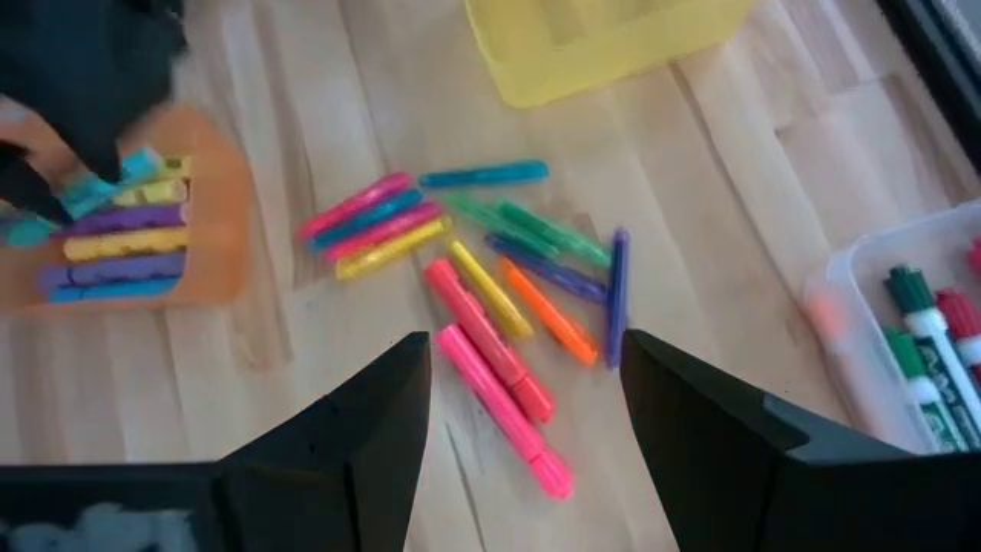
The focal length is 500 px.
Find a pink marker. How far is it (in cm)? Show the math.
Pixel: (554, 474)
Endpoints: (444, 330), (569, 497)
Size in the image = sqrt((569 - 444)^2 + (497 - 330)^2) = 209 px
Real size: about 12.3 cm
Distance from the camera = focal length * real size / size in the image = 500 * 12.3 / 209 = 29.4 cm
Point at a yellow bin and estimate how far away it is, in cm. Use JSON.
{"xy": [570, 60], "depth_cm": 30.7}
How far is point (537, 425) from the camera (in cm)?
30.9
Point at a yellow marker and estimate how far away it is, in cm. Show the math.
Pixel: (515, 324)
Endpoints: (450, 242), (525, 336)
Size in the image = sqrt((525 - 450)^2 + (336 - 242)^2) = 120 px
Real size: about 7.9 cm
Distance from the camera = focal length * real size / size in the image = 500 * 7.9 / 120 = 32.9 cm
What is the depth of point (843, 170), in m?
0.313
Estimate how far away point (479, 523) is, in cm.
30.2
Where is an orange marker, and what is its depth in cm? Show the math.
Pixel: (567, 330)
Endpoints: (500, 264), (595, 359)
Size in the image = sqrt((595 - 500)^2 + (359 - 264)^2) = 134 px
Real size: about 8.5 cm
Distance from the camera = focal length * real size / size in the image = 500 * 8.5 / 134 = 31.7 cm
